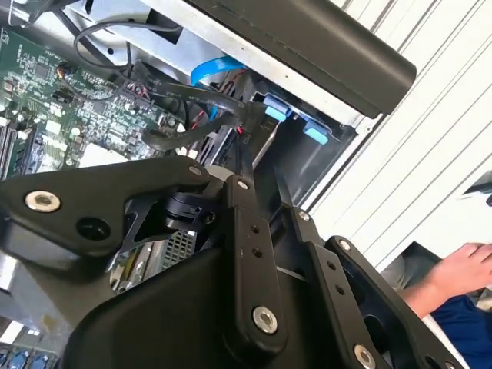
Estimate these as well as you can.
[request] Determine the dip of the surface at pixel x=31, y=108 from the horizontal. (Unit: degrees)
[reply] 3
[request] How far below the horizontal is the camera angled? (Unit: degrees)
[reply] 58
